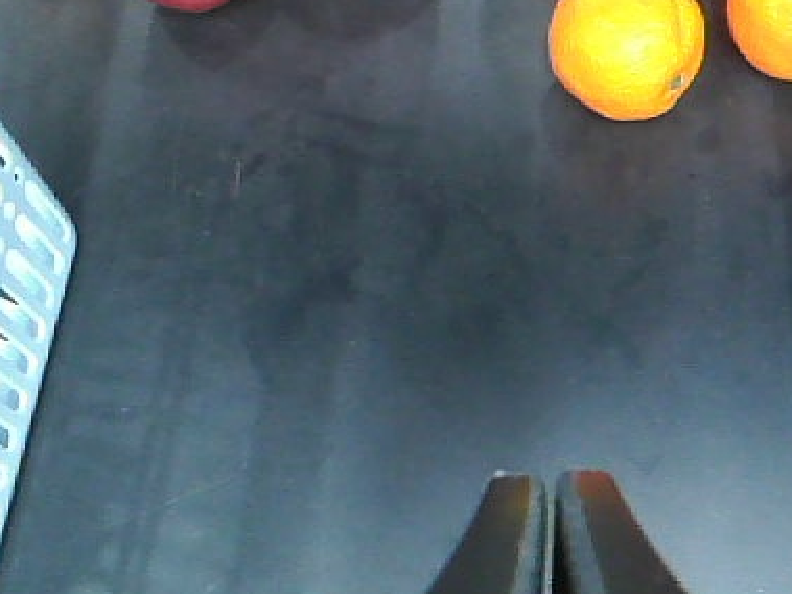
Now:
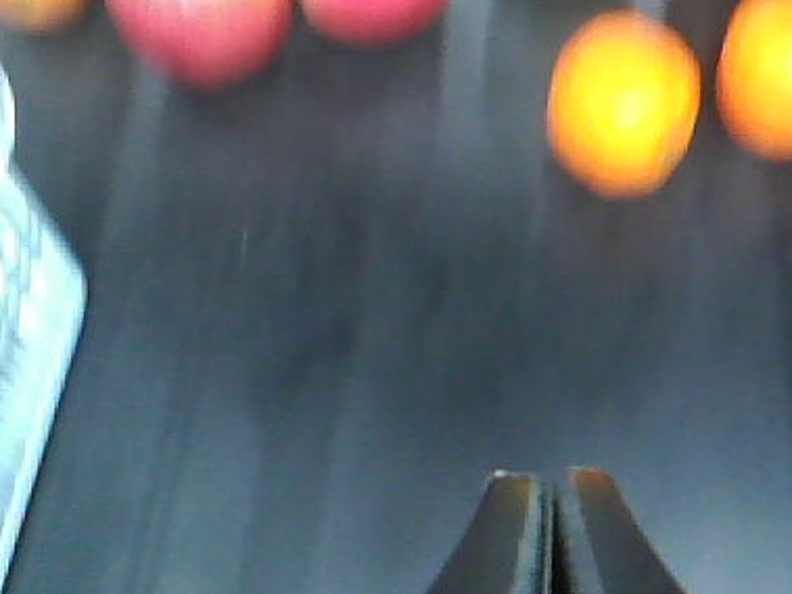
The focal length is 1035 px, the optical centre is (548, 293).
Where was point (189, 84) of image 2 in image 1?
[174, 9]
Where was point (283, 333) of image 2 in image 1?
[279, 273]
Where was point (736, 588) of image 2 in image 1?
[740, 532]
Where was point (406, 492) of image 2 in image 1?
[407, 435]
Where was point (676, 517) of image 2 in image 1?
[679, 461]
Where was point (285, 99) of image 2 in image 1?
[276, 27]
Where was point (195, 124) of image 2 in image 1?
[183, 53]
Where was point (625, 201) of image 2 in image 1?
[630, 134]
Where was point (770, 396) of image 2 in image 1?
[775, 338]
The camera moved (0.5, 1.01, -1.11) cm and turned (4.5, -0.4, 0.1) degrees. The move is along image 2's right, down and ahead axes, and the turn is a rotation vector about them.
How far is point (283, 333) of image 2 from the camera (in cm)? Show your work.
Same point in image 1: (279, 273)
Lens distortion: small
Corrected for the turn = (279, 273) rotated by (-4.5, 0.4, -0.1) degrees = (286, 355)
Parallax in y = 355 - 333 = 22 px
Pixels from centre = 355 - 293 = 62 px
Depth = (focal length * move down - pixels from centre * move ahead) / parallax = (1035 * 1.01 - 62 * (-1.11)) / 22 = (1045.35 - (-68.82)) / 22 = 1114.17 / 22 = 50.6 cm
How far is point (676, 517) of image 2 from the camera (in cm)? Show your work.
Same point in image 1: (679, 461)
Lens distortion: small
Corrected for the turn = (679, 461) rotated by (-4.5, 0.4, -0.1) degrees = (689, 546)
Parallax in y = 546 - 517 = 29 px
Pixels from centre = 546 - 293 = 253 px
Depth = (focal length * move down - pixels from centre * move ahead) / parallax = (1035 * 1.01 - 253 * (-1.11)) / 29 = (1045.35 - (-280.83)) / 29 = 1326.18 / 29 = 45.7 cm
